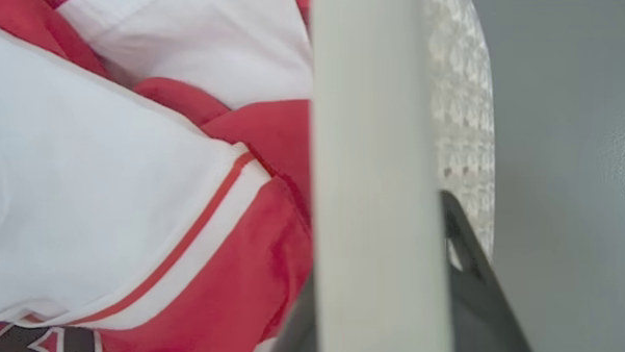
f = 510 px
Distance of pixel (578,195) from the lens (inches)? It's roughly 13.8 in from the lens.
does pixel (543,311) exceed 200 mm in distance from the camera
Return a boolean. True
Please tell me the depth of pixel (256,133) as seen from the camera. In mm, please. Approximately 161 mm.
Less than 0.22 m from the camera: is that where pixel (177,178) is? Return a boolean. True
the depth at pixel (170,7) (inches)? It's roughly 6.6 in from the lens.
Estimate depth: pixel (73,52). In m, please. Pixel (73,52) sits about 0.181 m away.
